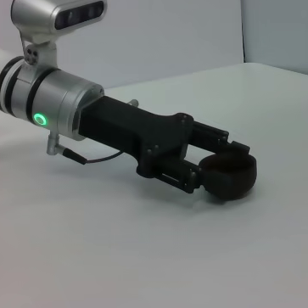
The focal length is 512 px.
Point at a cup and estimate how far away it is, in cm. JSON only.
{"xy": [232, 177], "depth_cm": 42.4}
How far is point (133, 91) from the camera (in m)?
0.846
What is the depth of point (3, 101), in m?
0.469
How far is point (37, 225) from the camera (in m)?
0.426
